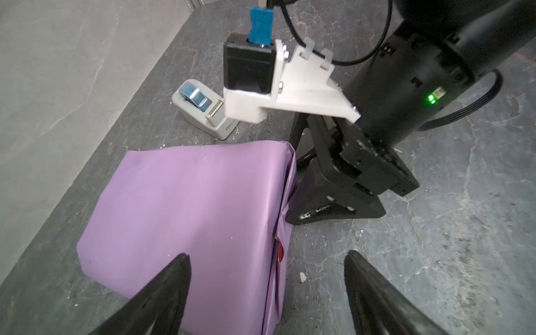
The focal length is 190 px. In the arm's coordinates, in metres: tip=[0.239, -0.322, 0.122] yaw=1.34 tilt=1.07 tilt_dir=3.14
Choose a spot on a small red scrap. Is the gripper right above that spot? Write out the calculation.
Small red scrap: pixel (280, 251)
Spot straight below the gripper: (309, 274)
Error right in the image: about -0.011 m
Error up in the image: about 0.014 m
Image right, in the arm's axes = (cos(yaw), sin(yaw)) = (cos(1.34), sin(1.34)) = (0.229, 0.973)
Image up, in the arm's axes = (-sin(yaw), cos(yaw)) = (-0.973, 0.229)
Move = error right * image right + error up * image up = -0.011 * (0.229, 0.973) + 0.014 * (-0.973, 0.229) = (-0.016, -0.007) m
Goal = tip + move = (0.239, -0.322) + (-0.016, -0.007) = (0.223, -0.329) m
Distance to move = sqrt((-0.016)^2 + (-0.007)^2) = 0.017 m
Lined up (within 0.02 m)? 0.017 < 0.02, so yes
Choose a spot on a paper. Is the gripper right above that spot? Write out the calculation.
Paper: pixel (188, 203)
Spot straight below the gripper: (309, 274)
Error right in the image: about -0.085 m
Error up in the image: about 0.052 m
Image right, in the arm's axes = (cos(yaw), sin(yaw)) = (cos(1.34), sin(1.34)) = (0.229, 0.973)
Image up, in the arm's axes = (-sin(yaw), cos(yaw)) = (-0.973, 0.229)
Move = error right * image right + error up * image up = -0.085 * (0.229, 0.973) + 0.052 * (-0.973, 0.229) = (-0.070, -0.071) m
Goal = tip + move = (0.239, -0.322) + (-0.070, -0.071) = (0.169, -0.393) m
Distance to move = sqrt((-0.070)^2 + (-0.071)^2) = 0.100 m
Lined up (within 0.02 m)? 0.100 >= 0.02, so no
